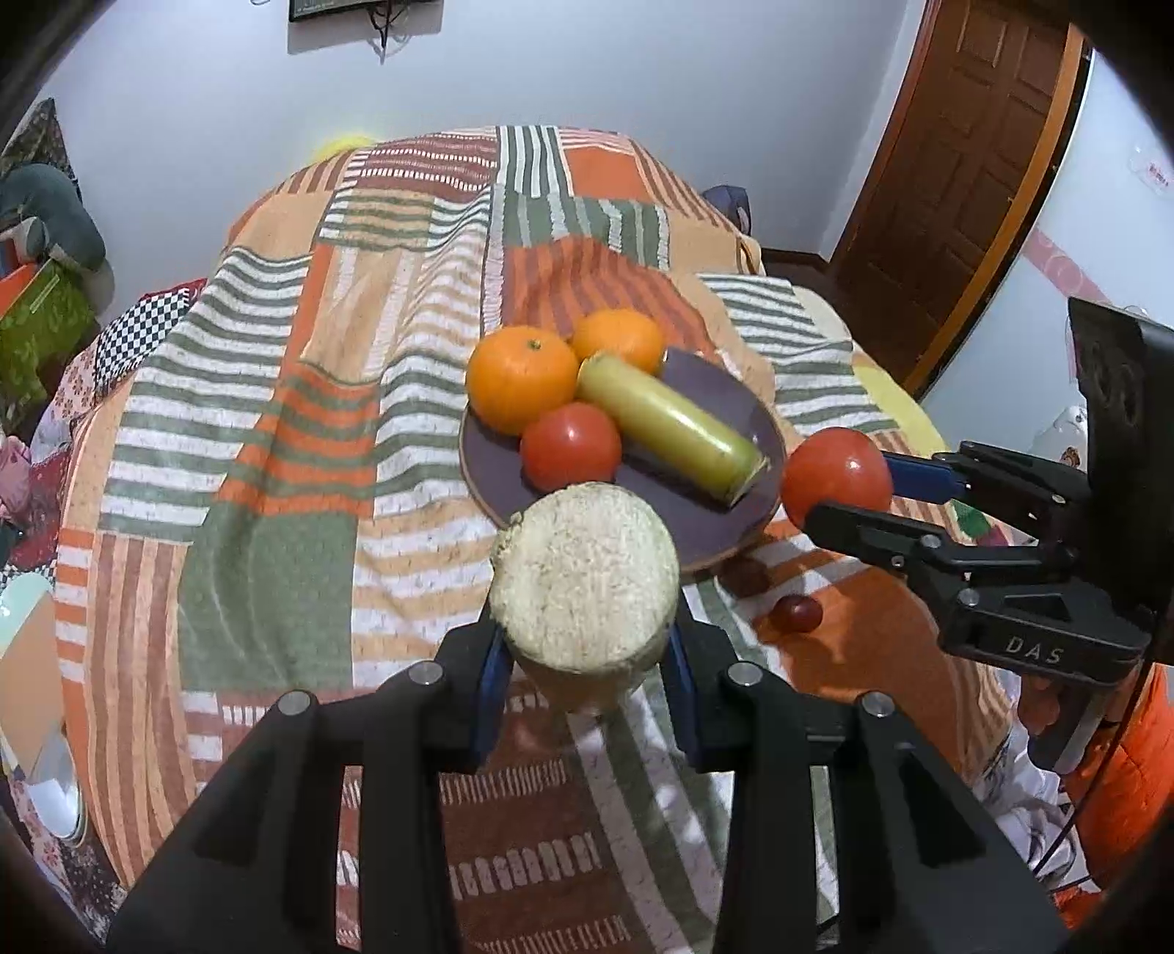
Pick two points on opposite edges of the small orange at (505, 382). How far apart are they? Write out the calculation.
True span ≈ 6.4 cm
Edge pixels: (470, 406), (566, 344)
Span in pixels = sqrt((566 - 470)^2 + (406 - 344)^2) = 114 px
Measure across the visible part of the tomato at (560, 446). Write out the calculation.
True span ≈ 5.0 cm
Edge pixels: (521, 454), (619, 436)
Span in pixels = sqrt((619 - 521)^2 + (454 - 436)^2) = 100 px
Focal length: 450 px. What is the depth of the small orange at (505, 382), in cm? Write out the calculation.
Distance = focal length * true span / span in pixels = 450 * 6.4 / 114 = 25.3 cm
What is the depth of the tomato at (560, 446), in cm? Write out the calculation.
Distance = focal length * true span / span in pixels = 450 * 5.0 / 100 = 22.5 cm
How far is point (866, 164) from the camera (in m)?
1.435
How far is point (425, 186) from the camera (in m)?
0.422
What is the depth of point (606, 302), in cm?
36.6
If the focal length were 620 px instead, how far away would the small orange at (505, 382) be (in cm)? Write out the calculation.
Distance = focal length * true span / span in pixels = 620 * 6.4 / 114 = 34.8 cm
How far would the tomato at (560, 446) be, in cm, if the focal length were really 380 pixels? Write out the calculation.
Distance = focal length * true span / span in pixels = 380 * 5.0 / 100 = 19.0 cm
